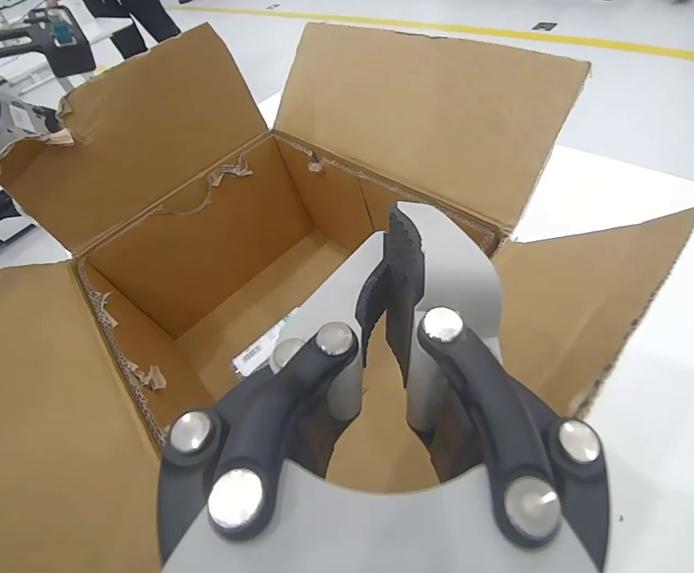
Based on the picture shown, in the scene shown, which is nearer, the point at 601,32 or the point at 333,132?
the point at 333,132

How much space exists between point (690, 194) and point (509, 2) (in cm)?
261.4

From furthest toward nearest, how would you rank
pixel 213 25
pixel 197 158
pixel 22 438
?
pixel 213 25
pixel 197 158
pixel 22 438

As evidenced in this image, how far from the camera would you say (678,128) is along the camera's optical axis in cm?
124.3

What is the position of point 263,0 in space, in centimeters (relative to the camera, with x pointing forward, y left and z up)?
(361.0, 86.8, 279.8)

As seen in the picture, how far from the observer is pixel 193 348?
47.4 centimetres

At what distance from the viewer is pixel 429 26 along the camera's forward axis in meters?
2.308

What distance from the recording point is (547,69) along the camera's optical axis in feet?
0.740

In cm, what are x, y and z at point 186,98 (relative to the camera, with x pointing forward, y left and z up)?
(37.6, 15.8, 18.0)

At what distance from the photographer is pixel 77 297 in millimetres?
325

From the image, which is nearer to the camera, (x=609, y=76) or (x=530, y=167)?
(x=530, y=167)

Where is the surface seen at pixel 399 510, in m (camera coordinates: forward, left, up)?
(0.061, -0.008, -0.033)

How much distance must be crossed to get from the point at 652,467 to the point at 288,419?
33.5 centimetres

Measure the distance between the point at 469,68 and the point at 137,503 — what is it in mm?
328

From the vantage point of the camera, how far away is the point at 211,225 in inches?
17.38

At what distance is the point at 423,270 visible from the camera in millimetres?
99

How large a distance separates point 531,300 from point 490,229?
0.285ft

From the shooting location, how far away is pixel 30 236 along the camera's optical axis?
198.1 cm

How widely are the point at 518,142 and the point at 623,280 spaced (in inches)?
5.46

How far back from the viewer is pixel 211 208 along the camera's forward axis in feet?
1.419

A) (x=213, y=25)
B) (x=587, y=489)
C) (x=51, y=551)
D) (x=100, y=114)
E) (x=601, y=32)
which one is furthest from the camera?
(x=213, y=25)

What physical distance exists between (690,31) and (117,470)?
8.632 ft

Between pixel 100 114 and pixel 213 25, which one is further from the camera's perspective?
pixel 213 25
